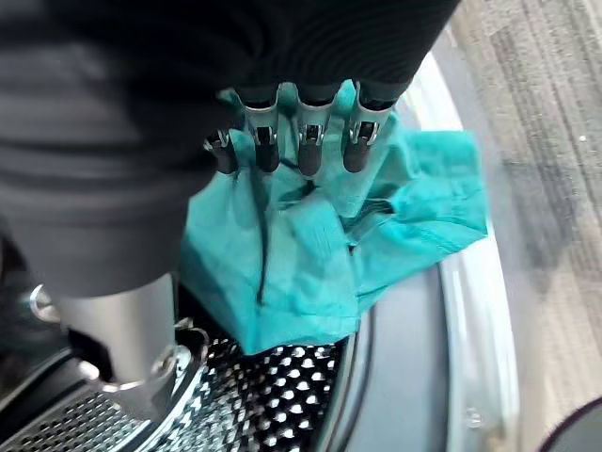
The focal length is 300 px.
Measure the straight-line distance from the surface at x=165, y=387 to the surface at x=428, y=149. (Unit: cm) about 18.1 cm
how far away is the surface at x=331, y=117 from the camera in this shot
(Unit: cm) about 15.7 cm
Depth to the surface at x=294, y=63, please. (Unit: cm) about 6.9 cm
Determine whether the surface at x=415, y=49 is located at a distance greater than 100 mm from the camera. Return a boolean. false
